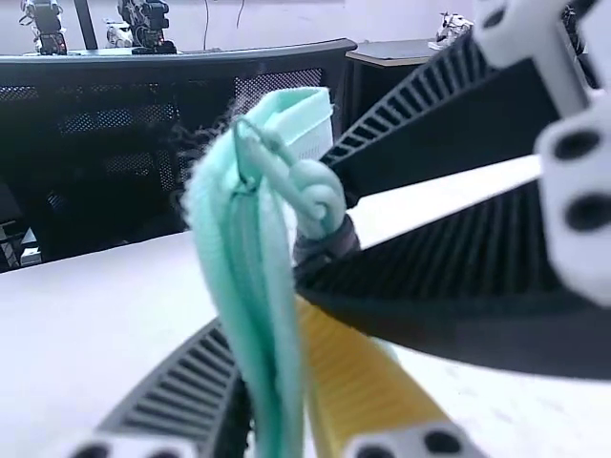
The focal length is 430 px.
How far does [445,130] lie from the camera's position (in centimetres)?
11.6

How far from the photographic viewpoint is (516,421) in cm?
28.5

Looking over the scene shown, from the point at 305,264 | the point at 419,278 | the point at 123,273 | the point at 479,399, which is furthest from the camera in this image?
the point at 123,273

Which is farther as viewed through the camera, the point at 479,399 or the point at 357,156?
the point at 479,399

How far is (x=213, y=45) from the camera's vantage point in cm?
171.9

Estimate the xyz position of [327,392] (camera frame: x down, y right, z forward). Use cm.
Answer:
(3.6, 0.5, 9.4)

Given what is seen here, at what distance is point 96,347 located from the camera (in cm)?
36.2

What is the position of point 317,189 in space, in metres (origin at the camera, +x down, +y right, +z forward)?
(-0.009, 0.003, 0.105)

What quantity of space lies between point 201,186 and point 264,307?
1.22 inches

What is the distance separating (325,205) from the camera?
0.367 feet

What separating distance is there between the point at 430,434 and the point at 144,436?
52 mm

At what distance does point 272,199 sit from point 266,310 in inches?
0.98

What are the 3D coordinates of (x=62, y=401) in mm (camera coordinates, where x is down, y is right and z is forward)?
(126, -176, 314)

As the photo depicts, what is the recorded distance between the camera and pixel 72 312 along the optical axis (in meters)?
0.405

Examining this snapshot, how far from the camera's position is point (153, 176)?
55.8cm

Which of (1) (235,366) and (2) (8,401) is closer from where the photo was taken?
(1) (235,366)

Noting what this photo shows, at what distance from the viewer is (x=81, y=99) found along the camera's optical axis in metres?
0.440

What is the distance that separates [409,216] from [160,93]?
33.4 cm

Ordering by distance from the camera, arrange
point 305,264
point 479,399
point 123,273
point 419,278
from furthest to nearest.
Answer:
point 123,273 > point 479,399 > point 305,264 > point 419,278

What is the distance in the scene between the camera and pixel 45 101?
43.1 cm

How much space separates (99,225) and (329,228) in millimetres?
553

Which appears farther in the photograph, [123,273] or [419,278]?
[123,273]

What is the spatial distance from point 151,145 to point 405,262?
495 millimetres
